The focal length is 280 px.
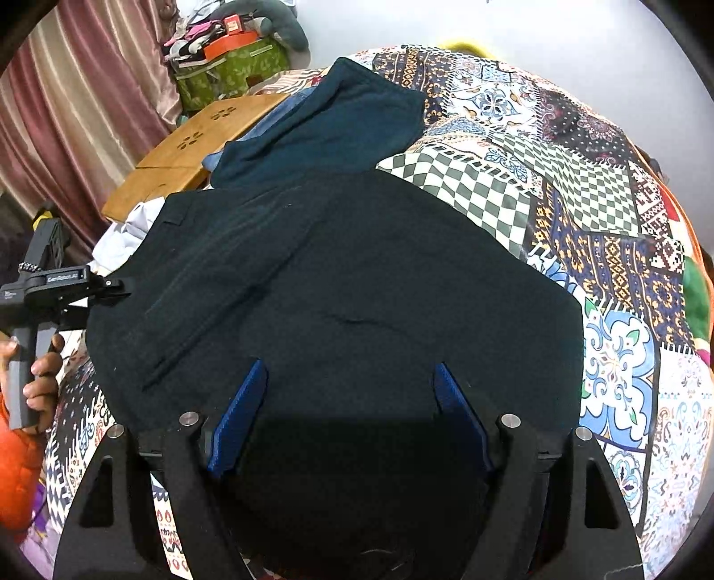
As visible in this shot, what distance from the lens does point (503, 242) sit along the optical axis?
0.197 m

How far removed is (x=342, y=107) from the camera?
0.356 m

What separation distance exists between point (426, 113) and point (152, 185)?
1.912 ft

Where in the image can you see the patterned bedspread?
(580, 213)

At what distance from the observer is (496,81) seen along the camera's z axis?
1.278 ft

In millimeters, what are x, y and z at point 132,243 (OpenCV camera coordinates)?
(-377, -92, 365)

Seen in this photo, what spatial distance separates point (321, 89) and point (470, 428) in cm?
48.1

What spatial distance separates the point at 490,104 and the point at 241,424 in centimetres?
60.0

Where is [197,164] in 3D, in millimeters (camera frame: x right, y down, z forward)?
(-305, -265, 451)

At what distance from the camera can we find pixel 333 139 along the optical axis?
33.8 centimetres

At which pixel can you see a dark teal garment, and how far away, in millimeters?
(348, 124), 347 millimeters

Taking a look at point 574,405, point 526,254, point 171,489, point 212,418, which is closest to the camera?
point 171,489

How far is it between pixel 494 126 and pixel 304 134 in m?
0.325

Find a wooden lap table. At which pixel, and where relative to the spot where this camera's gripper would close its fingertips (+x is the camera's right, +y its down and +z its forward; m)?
[188,147], offset (-0.385, -0.392, 0.375)

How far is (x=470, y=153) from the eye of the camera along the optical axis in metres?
0.228

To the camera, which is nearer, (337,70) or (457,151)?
(457,151)

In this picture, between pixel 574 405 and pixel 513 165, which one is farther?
pixel 513 165

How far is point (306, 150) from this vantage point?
331 millimetres

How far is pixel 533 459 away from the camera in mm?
50

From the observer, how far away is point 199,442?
0.063 metres
